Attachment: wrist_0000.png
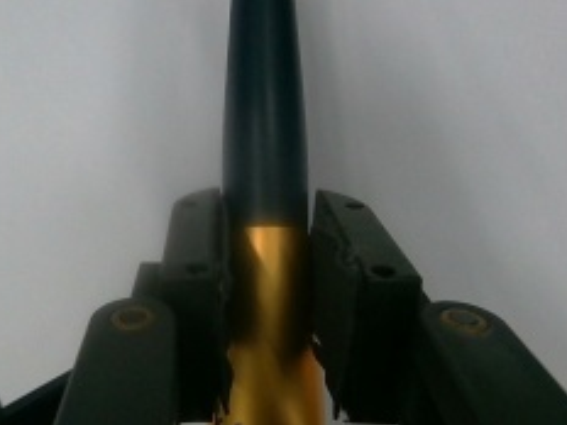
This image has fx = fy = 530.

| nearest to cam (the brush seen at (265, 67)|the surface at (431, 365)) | surface at (431, 365) |
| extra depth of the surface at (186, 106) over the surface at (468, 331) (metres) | 0.08 |
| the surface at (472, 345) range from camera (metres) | 0.07 |
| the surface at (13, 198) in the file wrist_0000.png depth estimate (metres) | 0.14 |
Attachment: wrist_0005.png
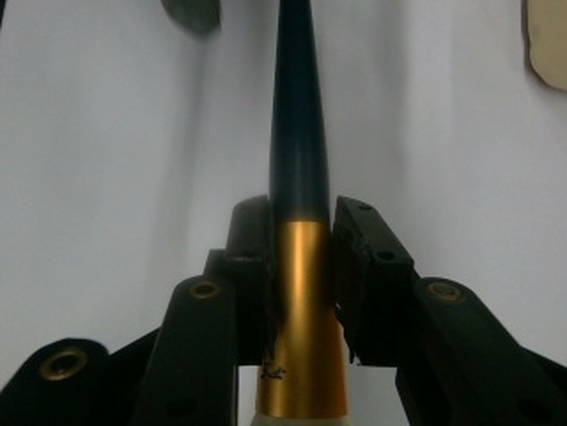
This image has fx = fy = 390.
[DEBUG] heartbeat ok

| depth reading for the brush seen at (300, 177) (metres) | 0.09 |
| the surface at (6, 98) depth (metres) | 0.19 |
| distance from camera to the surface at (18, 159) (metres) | 0.18 |
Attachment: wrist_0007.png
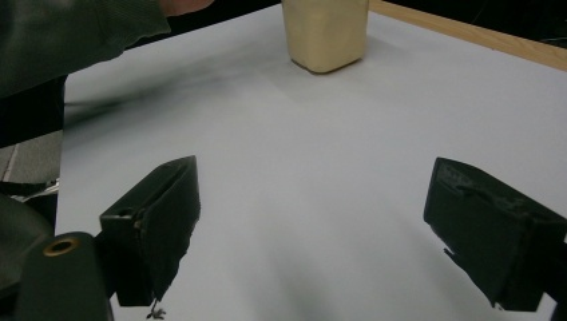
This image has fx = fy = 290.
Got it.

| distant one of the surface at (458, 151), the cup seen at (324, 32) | cup seen at (324, 32) |
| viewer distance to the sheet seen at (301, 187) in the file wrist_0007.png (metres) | 0.24 |
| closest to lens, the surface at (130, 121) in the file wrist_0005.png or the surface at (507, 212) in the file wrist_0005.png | surface at (130, 121) in the file wrist_0005.png |
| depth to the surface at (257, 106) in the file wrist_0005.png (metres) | 0.21 |
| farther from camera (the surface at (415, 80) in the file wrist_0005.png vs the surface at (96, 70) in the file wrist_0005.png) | surface at (415, 80) in the file wrist_0005.png |
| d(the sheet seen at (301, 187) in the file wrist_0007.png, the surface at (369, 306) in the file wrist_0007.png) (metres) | 0.10 |
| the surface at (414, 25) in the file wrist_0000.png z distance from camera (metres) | 0.17 |
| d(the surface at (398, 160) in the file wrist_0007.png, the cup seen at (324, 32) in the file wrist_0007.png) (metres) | 0.17 |
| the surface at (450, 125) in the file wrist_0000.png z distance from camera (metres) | 0.17 |
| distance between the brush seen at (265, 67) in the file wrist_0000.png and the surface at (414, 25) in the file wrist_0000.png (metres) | 0.09 |
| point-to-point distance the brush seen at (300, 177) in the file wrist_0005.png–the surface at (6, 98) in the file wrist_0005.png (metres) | 0.18 |
